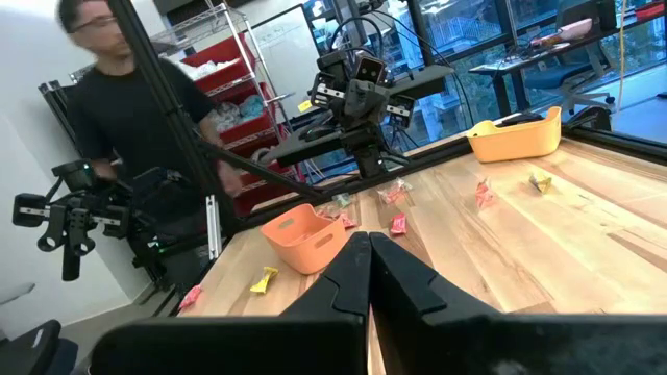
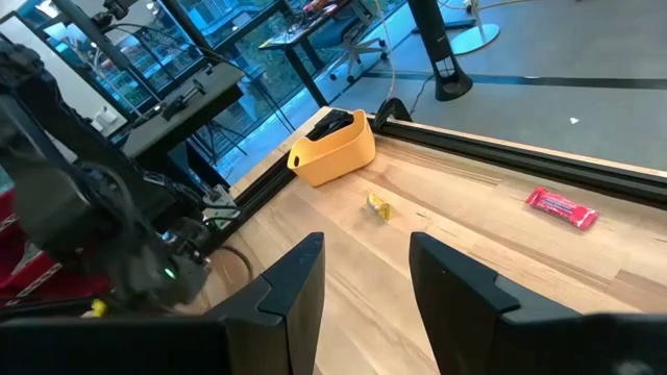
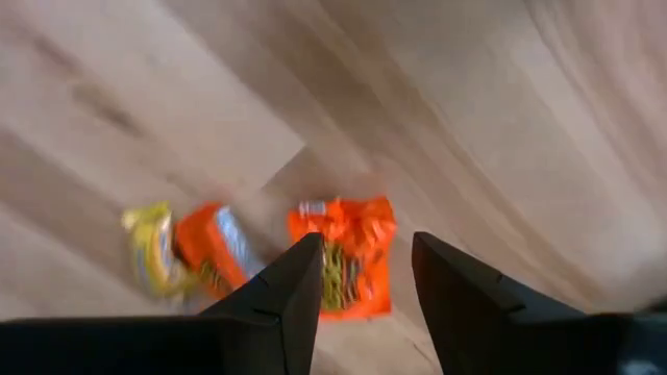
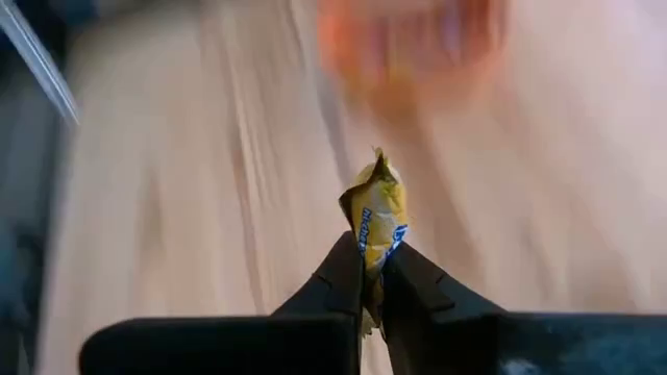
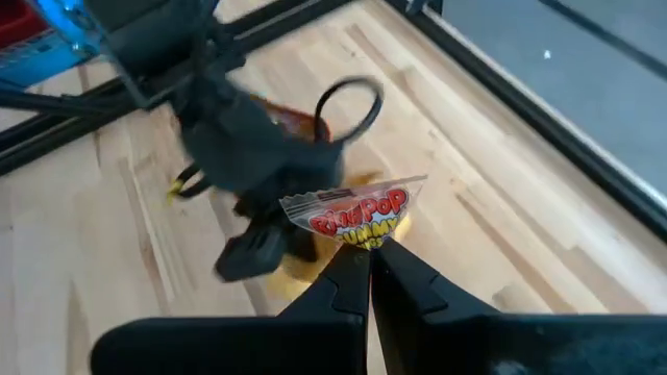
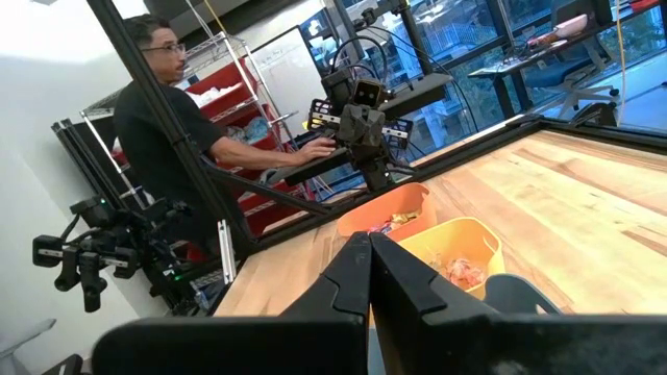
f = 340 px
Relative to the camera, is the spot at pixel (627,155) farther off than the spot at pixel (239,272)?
Nope
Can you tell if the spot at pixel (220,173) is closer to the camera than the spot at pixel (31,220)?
Yep
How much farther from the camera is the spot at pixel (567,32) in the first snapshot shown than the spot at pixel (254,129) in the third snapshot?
2.11 metres
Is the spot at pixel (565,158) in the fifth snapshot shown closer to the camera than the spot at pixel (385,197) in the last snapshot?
Yep
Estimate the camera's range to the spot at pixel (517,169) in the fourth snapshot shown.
Roughly 0.26 metres
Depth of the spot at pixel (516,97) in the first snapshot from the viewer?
Roughly 3.34 metres
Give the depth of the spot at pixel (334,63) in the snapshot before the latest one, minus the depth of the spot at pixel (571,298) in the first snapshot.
0.24 metres
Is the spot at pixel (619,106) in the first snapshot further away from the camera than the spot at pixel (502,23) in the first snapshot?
Nope
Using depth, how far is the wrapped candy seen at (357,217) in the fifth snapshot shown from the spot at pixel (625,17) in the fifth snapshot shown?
Roughly 2.23 metres
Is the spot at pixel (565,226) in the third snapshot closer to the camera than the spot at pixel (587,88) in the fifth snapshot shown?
Yep
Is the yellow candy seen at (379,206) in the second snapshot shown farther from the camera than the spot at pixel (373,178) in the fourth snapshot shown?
Yep
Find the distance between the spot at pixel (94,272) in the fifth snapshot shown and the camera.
Roughly 0.42 metres
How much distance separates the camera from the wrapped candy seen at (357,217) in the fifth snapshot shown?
Roughly 0.10 metres
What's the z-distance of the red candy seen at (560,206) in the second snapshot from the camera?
Roughly 0.34 metres
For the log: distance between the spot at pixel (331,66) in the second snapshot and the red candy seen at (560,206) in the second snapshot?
Roughly 3.50 metres
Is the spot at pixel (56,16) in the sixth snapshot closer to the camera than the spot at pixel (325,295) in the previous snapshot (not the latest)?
Nope
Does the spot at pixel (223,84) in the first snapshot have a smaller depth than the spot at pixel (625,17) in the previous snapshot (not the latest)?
Nope
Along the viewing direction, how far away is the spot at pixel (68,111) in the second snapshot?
Roughly 0.47 metres
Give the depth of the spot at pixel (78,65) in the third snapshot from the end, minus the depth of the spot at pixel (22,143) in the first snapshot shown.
-1.64 metres
